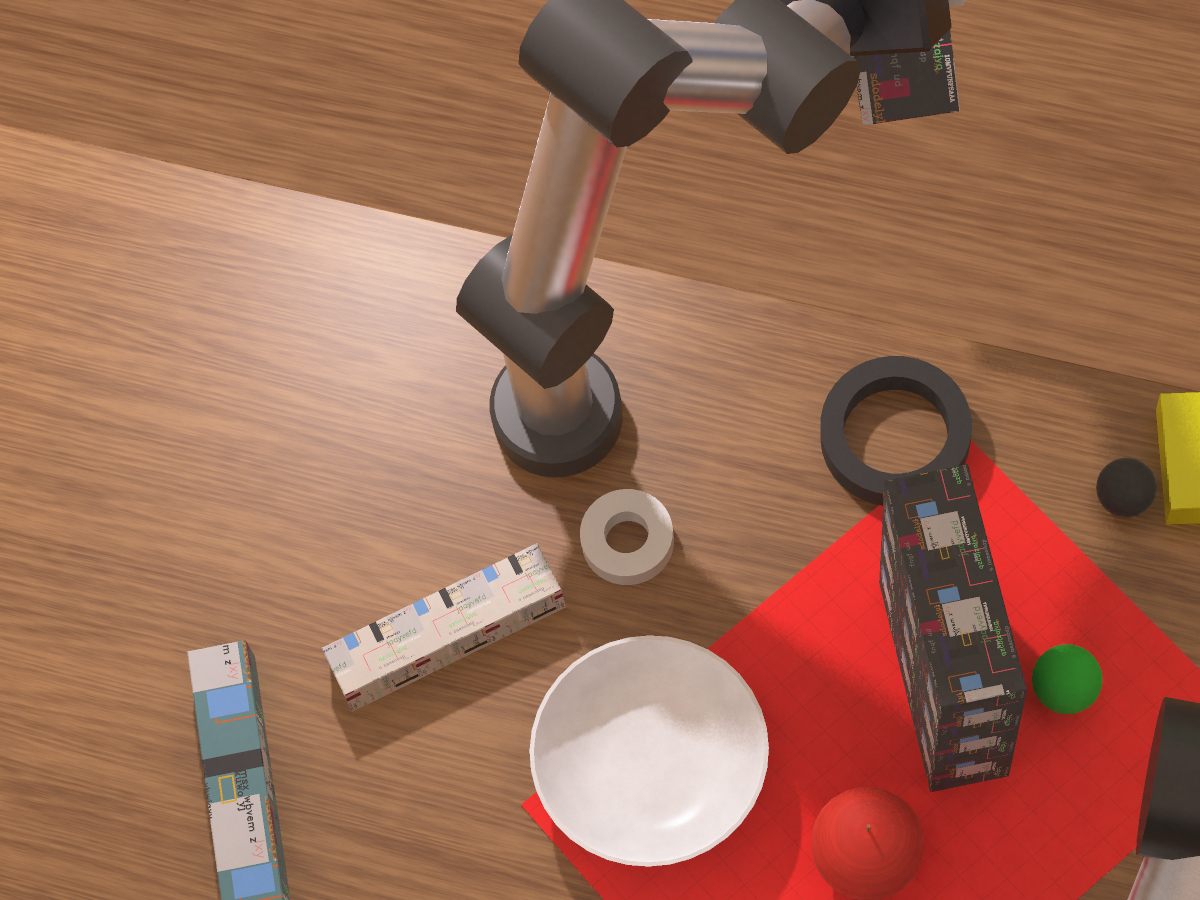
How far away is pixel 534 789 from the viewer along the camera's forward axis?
2.046 metres

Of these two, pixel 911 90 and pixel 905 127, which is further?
pixel 905 127

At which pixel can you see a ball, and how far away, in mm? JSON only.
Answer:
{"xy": [1067, 679], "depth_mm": 1998}

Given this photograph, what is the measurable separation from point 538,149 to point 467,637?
1.269 ft

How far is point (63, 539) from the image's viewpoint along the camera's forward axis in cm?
214.4

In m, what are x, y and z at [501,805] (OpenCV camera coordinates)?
(-0.069, 0.249, 2.043)

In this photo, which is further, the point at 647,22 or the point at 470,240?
the point at 470,240

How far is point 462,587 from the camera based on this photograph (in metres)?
2.066

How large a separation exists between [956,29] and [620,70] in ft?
4.366

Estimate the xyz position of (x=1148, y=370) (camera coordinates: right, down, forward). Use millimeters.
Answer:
(538, -78, 2860)

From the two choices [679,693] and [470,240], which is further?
[470,240]

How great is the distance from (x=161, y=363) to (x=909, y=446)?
56.3 cm

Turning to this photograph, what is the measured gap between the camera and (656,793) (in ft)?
6.669

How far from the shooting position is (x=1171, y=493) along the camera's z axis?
206.3 cm

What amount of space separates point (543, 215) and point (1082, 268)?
115.8cm

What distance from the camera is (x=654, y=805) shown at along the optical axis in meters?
2.030

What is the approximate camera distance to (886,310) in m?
2.904

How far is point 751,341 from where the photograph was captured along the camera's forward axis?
216.5cm
